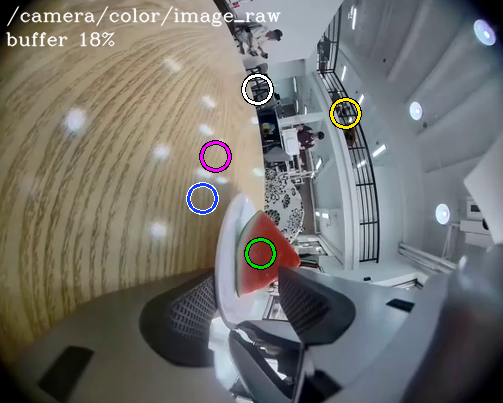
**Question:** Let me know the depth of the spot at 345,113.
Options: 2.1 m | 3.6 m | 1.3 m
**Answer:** 3.6 m

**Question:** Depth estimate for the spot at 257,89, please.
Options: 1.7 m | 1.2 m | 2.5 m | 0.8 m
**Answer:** 2.5 m

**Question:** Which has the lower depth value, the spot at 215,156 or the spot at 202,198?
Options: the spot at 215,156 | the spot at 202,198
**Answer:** the spot at 202,198

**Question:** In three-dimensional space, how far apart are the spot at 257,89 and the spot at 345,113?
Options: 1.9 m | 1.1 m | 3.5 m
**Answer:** 3.5 m

